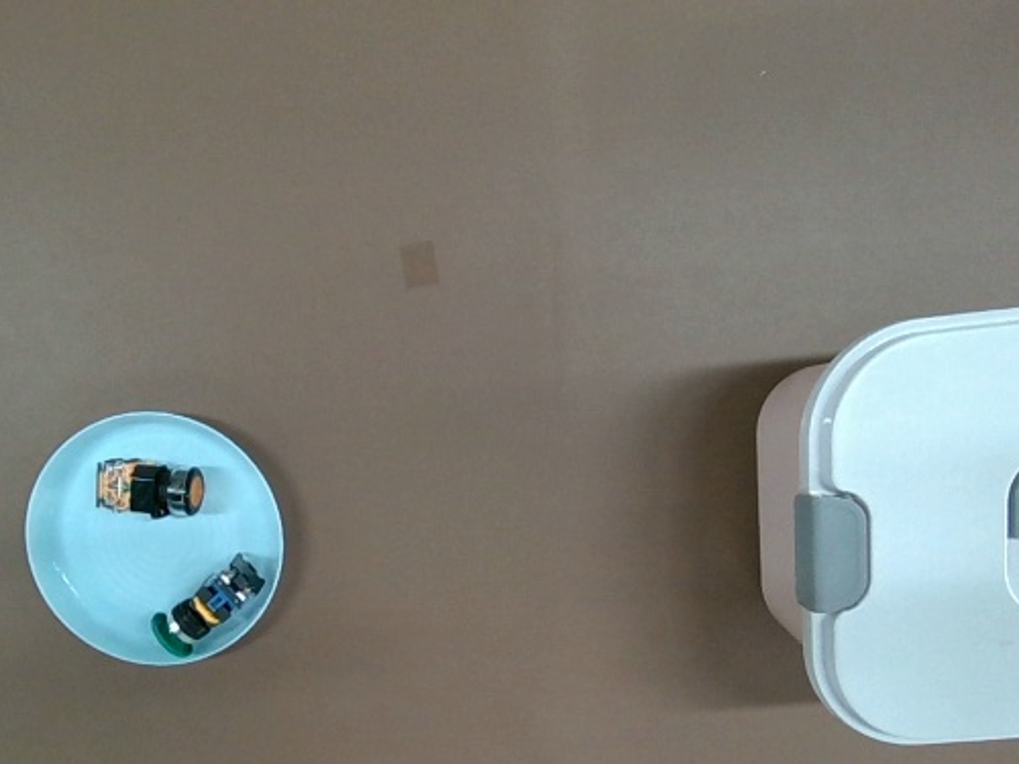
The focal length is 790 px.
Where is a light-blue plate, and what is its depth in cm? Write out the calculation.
Position in the image: (109, 569)
Opposite edges: (27, 538), (282, 538)
Apparent span = 282 − 27 = 255 px
Real span ≈ 18.3 cm
Depth = focal length × real span ÷ apparent span = 790 × 18.3 ÷ 255 = 56.7 cm
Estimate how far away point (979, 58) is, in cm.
52.5
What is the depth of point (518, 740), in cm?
60.1
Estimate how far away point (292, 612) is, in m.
0.587
